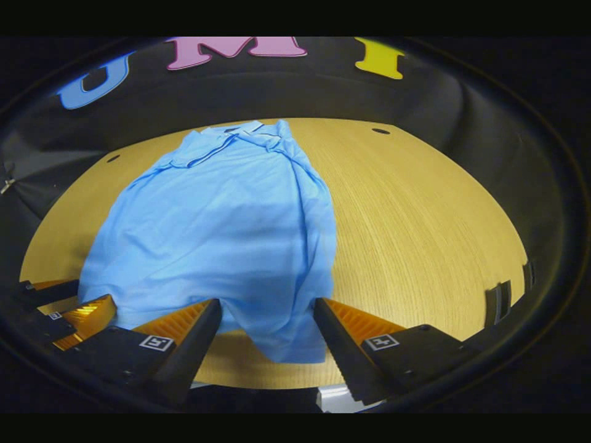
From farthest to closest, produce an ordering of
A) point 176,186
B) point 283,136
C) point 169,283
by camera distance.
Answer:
point 283,136, point 176,186, point 169,283

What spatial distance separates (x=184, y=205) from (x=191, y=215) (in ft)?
0.09

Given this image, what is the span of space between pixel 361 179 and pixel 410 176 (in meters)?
0.14

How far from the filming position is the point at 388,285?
0.16 m

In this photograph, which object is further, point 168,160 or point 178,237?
point 168,160

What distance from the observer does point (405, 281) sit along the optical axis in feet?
0.53

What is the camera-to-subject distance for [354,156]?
333 millimetres

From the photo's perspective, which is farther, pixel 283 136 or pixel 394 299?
pixel 283 136

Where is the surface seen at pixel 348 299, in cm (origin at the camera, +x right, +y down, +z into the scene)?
(5.3, 8.0, 15.4)

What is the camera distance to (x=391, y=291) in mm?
156

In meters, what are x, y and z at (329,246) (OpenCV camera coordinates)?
(0.036, 0.028, 0.190)

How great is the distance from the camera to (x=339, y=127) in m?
0.47

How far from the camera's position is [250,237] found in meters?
0.20

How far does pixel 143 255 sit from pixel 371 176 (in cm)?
36.1

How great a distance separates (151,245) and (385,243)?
28.3 cm

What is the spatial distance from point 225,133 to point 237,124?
0.15 meters

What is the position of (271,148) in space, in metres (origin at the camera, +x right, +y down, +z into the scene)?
(-0.043, -0.167, 0.345)

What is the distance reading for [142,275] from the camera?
146 millimetres

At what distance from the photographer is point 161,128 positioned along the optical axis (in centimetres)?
46.8

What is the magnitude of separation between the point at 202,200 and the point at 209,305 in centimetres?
17.4

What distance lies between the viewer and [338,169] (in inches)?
11.59

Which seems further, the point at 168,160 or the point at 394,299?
the point at 168,160

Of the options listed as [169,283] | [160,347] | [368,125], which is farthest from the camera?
[368,125]
